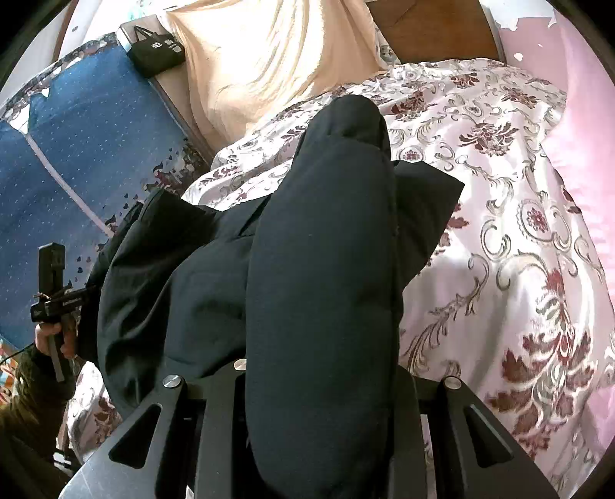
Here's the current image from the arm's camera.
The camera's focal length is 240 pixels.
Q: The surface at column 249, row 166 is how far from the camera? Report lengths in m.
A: 0.63 m
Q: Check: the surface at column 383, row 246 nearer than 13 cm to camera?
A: yes
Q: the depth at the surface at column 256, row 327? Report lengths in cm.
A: 7 cm
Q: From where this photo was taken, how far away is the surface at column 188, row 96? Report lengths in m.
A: 1.11 m
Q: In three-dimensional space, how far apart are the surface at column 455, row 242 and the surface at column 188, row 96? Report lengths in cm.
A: 166 cm
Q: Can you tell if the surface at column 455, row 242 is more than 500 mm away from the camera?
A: no
